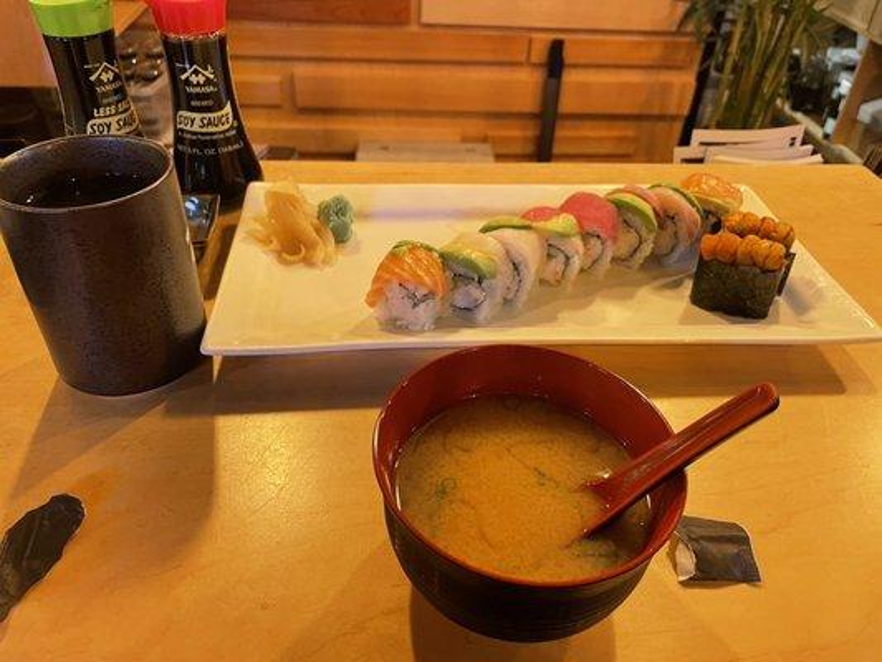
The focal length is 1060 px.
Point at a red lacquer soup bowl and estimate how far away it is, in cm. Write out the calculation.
Location: (490, 588)
Edge pixels: (510, 346), (530, 638)
Span in pixels = √((530 - 510)² + (638 - 346)²) = 293 px
Actual span ≈ 10.6 cm
Depth = focal length · actual span / span in pixels = 1060 · 10.6 / 293 = 38.3 cm
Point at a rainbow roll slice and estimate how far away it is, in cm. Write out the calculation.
Location: (518, 254)
Edge pixels: (510, 217), (525, 302)
Span in pixels = √((525 - 510)² + (302 - 217)²) = 86 px
Actual span ≈ 4.4 cm
Depth = focal length · actual span / span in pixels = 1060 · 4.4 / 86 = 54.2 cm
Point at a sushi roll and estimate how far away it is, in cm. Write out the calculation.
Location: (738, 275)
Edge pixels: (692, 288), (785, 260)
Span in pixels = √((785 - 692)² + (288 - 260)²) = 97 px
Actual span ≈ 4.9 cm
Depth = focal length · actual span / span in pixels = 1060 · 4.9 / 97 = 53.5 cm
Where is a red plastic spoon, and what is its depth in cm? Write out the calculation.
Location: (679, 450)
Edge pixels: (583, 533), (773, 388)
Span in pixels = √((773 - 583)² + (533 - 388)²) = 239 px
Actual span ≈ 8.6 cm
Depth = focal length · actual span / span in pixels = 1060 · 8.6 / 239 = 38.1 cm
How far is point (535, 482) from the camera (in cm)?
40.3
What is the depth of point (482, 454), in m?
0.41
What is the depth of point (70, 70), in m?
0.56
